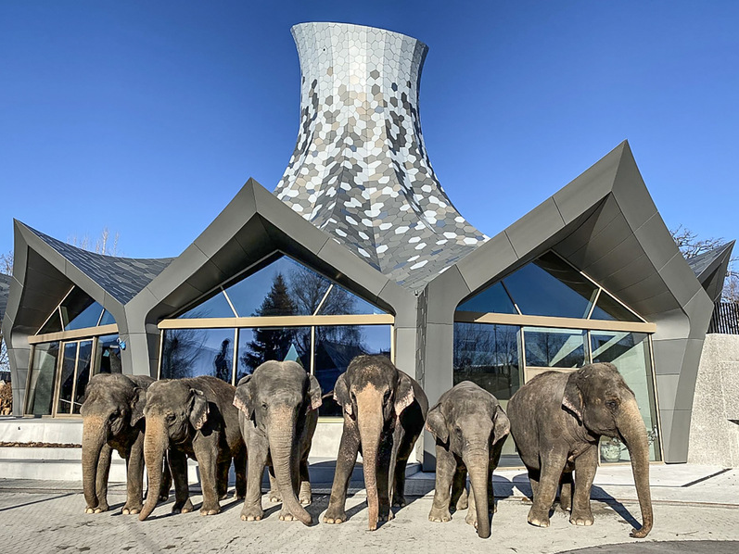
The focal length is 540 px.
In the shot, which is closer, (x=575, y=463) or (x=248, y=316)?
(x=575, y=463)

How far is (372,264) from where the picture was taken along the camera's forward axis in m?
13.2

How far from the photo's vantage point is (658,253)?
493 inches

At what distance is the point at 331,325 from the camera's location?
12718 millimetres

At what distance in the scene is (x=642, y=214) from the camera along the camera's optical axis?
12079 millimetres

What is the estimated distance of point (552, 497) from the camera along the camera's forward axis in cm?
641

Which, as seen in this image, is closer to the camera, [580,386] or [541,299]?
[580,386]

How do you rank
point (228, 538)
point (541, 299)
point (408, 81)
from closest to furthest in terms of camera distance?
point (228, 538) < point (541, 299) < point (408, 81)

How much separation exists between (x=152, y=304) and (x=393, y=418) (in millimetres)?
8728

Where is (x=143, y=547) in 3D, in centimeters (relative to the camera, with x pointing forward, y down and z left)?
(549, 277, 232)

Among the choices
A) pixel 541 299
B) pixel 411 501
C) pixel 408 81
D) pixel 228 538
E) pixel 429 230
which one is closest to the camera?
pixel 228 538

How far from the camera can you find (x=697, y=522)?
7.03 m

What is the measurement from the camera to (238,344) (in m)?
13.1

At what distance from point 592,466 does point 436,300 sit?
5.15 m

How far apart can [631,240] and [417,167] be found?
31.3 ft

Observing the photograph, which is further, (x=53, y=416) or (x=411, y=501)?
(x=53, y=416)

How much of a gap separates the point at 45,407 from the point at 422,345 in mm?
12963

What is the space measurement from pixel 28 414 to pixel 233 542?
51.0ft

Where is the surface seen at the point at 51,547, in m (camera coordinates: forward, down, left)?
(5.52, 2.81, 3.29)

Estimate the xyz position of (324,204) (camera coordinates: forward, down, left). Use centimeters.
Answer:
(1705, -231, 141)

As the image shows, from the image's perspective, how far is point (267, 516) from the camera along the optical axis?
22.4 ft

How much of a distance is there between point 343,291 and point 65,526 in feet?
25.2

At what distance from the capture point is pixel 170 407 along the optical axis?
6543mm
